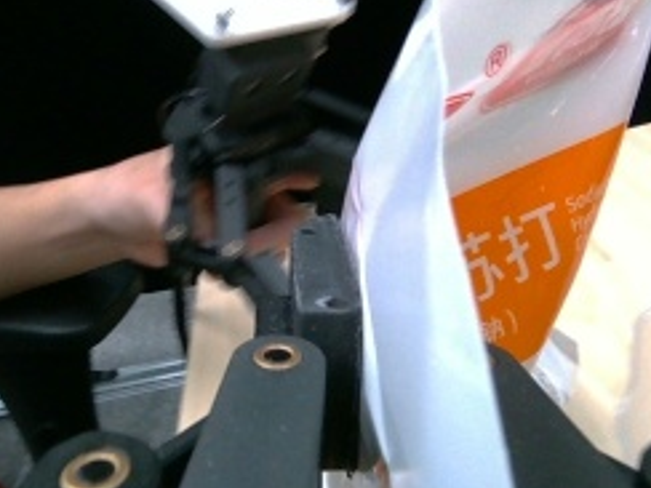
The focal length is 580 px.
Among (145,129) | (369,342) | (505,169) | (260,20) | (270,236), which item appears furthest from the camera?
(145,129)

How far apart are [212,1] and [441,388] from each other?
19.5 centimetres

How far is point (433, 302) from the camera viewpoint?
0.070 meters

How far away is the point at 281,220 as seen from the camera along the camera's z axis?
27.6 centimetres

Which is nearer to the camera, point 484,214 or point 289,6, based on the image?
point 484,214

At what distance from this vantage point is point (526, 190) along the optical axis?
0.131 meters

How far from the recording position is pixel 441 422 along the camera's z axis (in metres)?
0.063

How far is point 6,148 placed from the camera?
0.988 m

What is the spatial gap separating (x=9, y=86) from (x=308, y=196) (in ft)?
2.844

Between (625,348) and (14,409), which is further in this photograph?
(14,409)

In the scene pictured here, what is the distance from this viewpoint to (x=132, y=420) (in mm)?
1236

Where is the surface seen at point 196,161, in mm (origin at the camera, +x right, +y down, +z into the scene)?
(-55, -35, 243)

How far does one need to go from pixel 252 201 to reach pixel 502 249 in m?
0.144

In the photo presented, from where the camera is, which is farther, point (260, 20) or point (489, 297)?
point (260, 20)

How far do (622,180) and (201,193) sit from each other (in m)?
0.360

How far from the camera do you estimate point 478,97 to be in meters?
0.102

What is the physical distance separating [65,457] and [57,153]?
1.057 metres

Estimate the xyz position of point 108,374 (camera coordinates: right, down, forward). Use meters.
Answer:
(-0.504, 0.302, 1.321)

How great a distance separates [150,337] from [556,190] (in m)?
1.365

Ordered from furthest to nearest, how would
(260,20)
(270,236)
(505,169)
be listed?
(270,236) → (260,20) → (505,169)

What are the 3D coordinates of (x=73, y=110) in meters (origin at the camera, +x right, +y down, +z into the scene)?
(-0.430, -0.228, 0.950)

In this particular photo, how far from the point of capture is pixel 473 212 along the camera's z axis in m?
0.124

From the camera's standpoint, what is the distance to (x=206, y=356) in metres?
0.393
